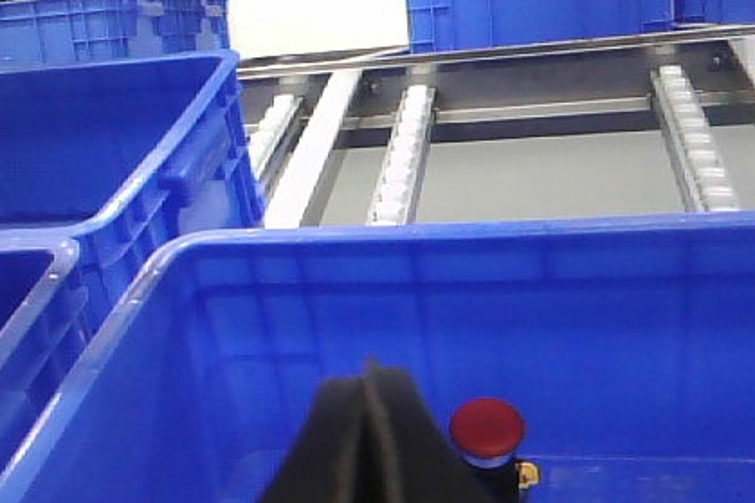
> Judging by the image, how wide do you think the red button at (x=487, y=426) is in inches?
That'd be about 1.5 inches.
